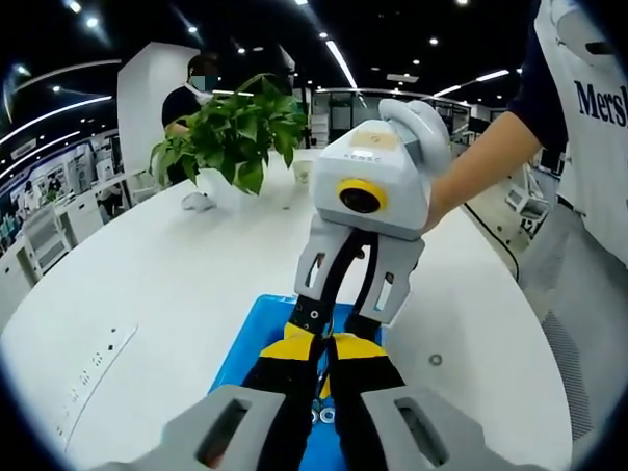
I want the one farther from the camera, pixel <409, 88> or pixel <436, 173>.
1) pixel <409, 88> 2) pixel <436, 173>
1
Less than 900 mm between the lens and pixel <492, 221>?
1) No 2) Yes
1
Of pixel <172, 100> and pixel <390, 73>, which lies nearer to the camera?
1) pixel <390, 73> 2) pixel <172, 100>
2
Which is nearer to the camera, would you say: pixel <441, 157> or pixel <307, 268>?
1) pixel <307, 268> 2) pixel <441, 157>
2
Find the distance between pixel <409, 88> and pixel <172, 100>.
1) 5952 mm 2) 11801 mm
1
